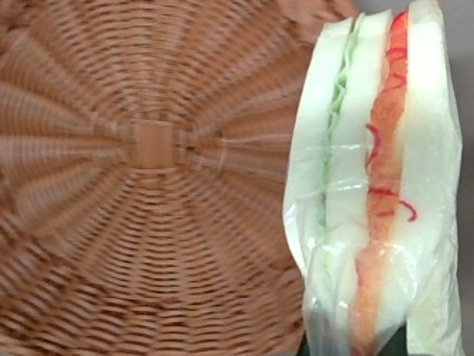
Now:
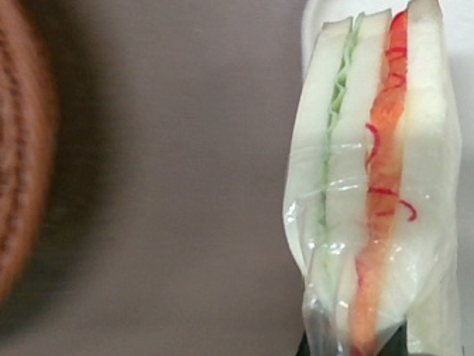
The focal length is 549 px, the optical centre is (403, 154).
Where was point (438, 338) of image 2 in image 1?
moved
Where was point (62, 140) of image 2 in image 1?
hidden
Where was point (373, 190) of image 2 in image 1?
moved
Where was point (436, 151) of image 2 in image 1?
moved
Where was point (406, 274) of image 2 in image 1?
moved
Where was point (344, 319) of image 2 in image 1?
moved
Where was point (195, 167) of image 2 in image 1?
out of view
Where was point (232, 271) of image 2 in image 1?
out of view
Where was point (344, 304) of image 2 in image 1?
moved
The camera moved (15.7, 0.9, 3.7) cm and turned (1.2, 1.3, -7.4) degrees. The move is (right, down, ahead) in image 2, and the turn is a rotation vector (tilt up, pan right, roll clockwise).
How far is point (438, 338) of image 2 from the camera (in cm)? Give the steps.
In image 1: it moved, so can't triangulate
Estimated depth ≈ 14.7 cm
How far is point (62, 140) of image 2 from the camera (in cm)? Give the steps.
In image 1: hidden, so can't triangulate
Estimated depth ≈ 30.5 cm
